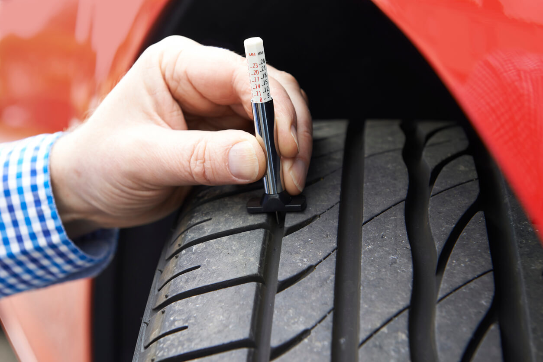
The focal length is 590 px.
Determine whether the gauge probe rod near 266,136 is positioned farther from the camera than the surface at 72,271. Answer: no
From where this photo was taken, how far away is the surface at 168,64? A rough figure will do. Answer: approximately 29 cm
what depth is the surface at 48,269 at
A rough figure will do. Answer: approximately 31 cm
Give me the depth of the surface at 41,86. A rough figure will do. Answer: approximately 31 cm
what's the real distance the surface at 41,86 to the gauge probe rod near 266,136
A rough figure will do. Answer: approximately 13 cm
